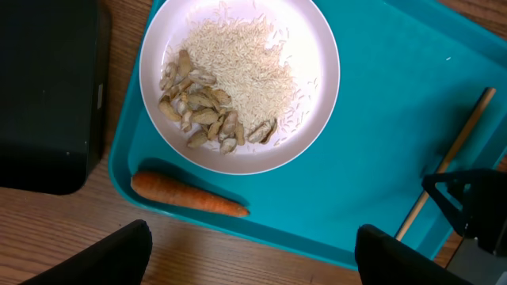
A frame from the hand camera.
<question>Across the image, toward the round white plate at (x=296, y=19), which way does the carrot need to go? Left or right?</question>
<answer>right</answer>
<question>Compared with the round white plate at (x=296, y=19), is the carrot down or up in the picture?</question>
<answer>down</answer>
<question>Would a 67 mm forward shift leave the gripper's fingertips beyond the carrot? True or false?</question>
<answer>False.</answer>
